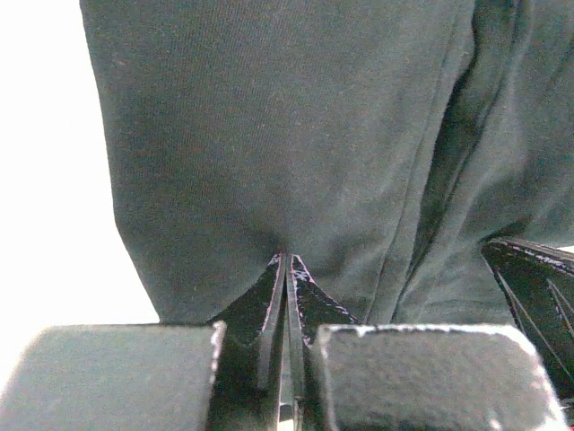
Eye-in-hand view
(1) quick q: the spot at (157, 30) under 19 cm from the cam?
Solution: yes
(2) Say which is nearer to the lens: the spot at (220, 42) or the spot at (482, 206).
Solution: the spot at (220, 42)
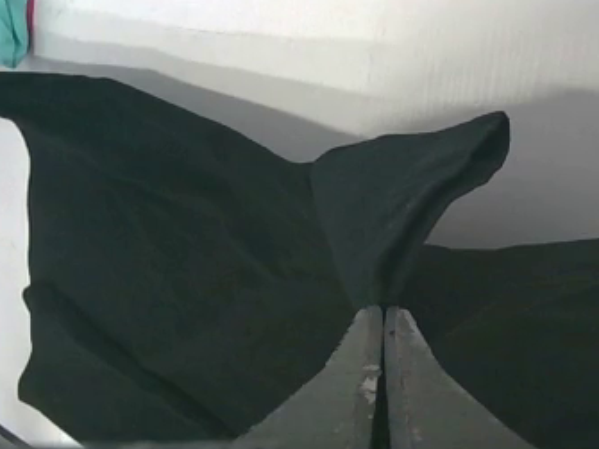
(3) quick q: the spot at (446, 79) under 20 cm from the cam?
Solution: no
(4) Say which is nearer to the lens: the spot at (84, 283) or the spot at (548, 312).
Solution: the spot at (548, 312)
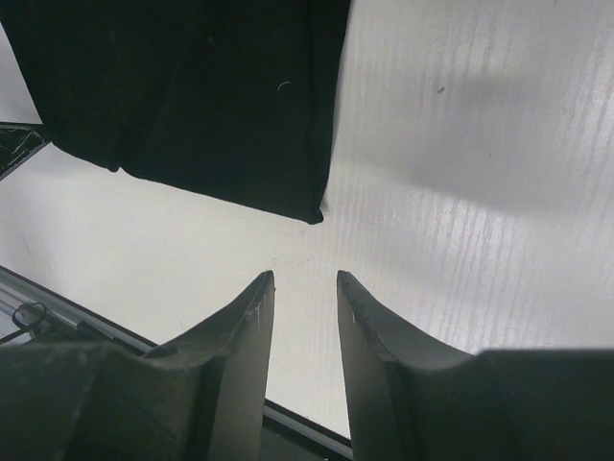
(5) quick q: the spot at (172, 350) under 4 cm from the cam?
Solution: no
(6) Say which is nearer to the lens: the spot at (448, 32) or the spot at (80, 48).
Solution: the spot at (448, 32)
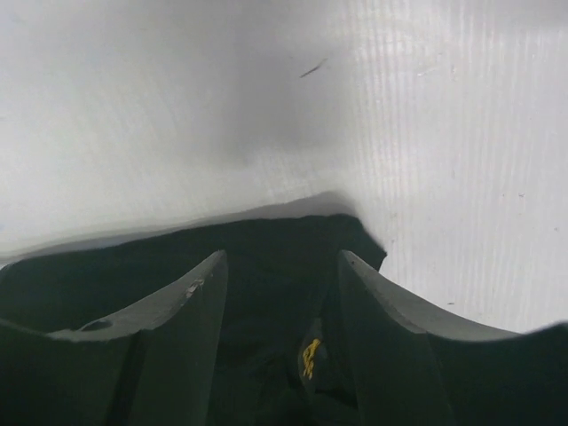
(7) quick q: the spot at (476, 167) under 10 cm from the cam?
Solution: no
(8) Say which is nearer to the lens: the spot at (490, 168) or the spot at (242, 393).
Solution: the spot at (490, 168)
